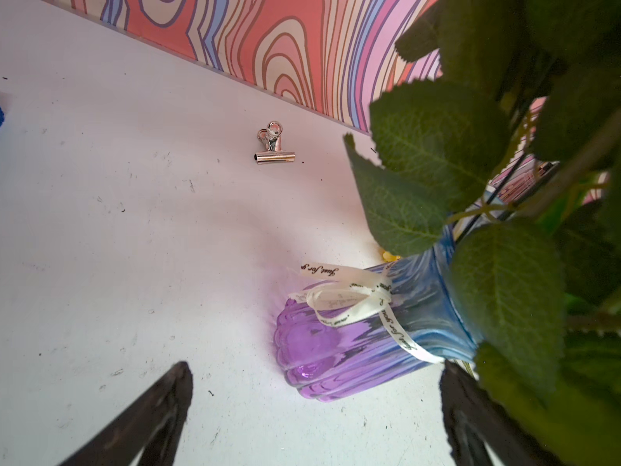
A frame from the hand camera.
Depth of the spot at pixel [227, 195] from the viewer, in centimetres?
Close to 33.0 centimetres.

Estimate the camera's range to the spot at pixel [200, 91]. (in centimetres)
Roughly 38.3 centimetres.

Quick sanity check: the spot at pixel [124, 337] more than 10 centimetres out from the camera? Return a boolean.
true

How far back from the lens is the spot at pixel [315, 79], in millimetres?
482 millimetres from the camera.

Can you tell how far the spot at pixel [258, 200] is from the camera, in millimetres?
349 millimetres or so.

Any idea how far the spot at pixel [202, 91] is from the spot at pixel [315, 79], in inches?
Estimated: 8.2 inches.

